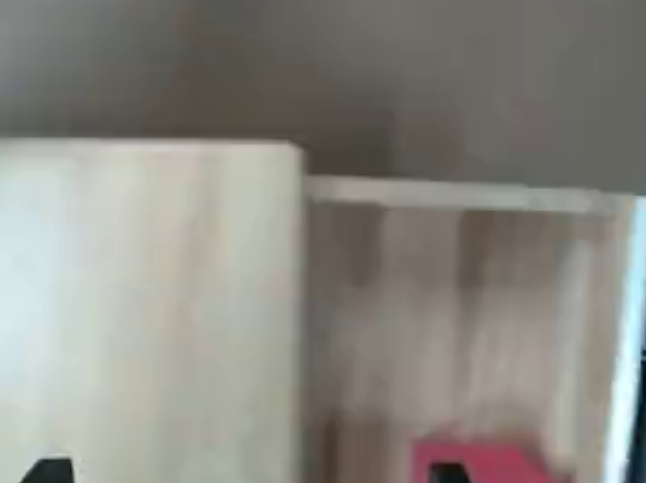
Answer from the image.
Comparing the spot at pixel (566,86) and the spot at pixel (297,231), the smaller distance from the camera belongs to the spot at pixel (297,231).
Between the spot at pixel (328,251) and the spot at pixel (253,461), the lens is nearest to the spot at pixel (253,461).
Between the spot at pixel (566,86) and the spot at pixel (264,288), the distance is 30.0 cm.
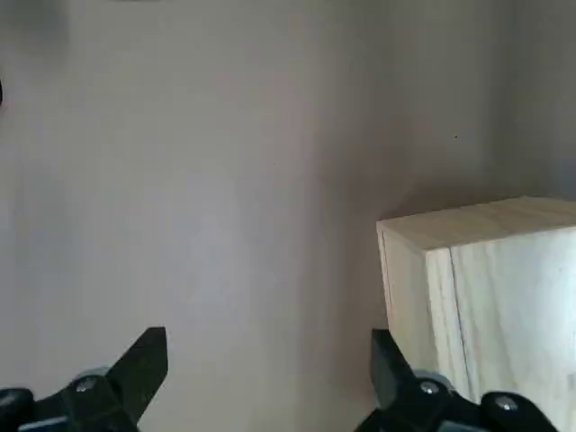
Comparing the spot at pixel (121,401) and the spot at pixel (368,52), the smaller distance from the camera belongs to the spot at pixel (121,401).
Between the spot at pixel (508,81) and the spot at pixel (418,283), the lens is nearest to the spot at pixel (418,283).
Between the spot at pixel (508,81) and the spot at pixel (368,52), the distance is 23.1 cm.
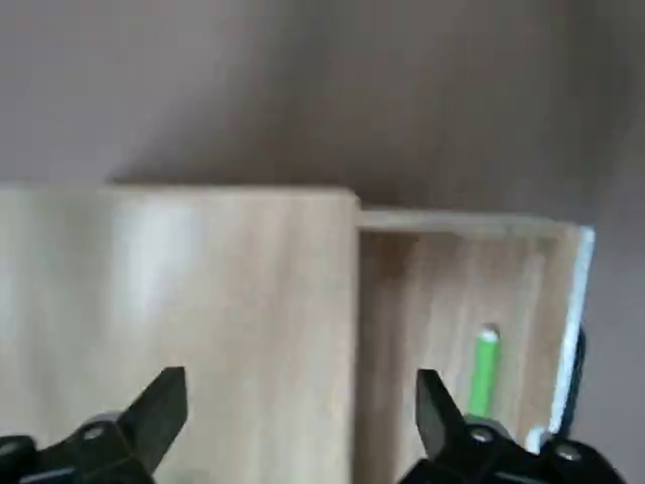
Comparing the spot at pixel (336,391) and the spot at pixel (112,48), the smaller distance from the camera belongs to the spot at pixel (336,391).
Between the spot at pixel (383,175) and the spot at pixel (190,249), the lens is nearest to the spot at pixel (190,249).
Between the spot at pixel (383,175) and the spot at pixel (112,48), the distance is 31.2 cm.
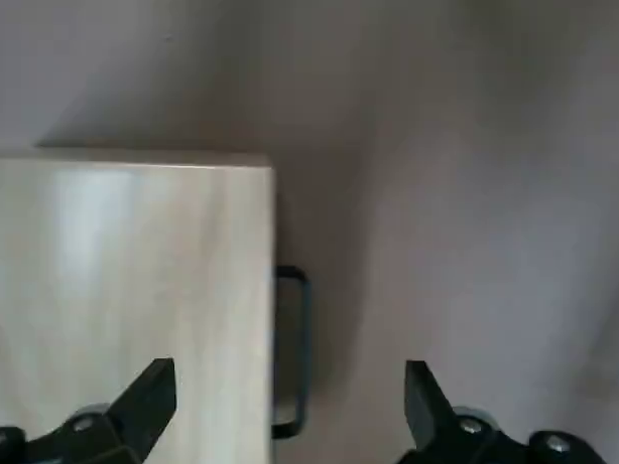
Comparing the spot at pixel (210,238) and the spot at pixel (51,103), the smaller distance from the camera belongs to the spot at pixel (210,238).
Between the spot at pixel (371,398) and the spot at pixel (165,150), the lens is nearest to the spot at pixel (165,150).
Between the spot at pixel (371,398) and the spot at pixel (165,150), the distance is 41.5 cm.
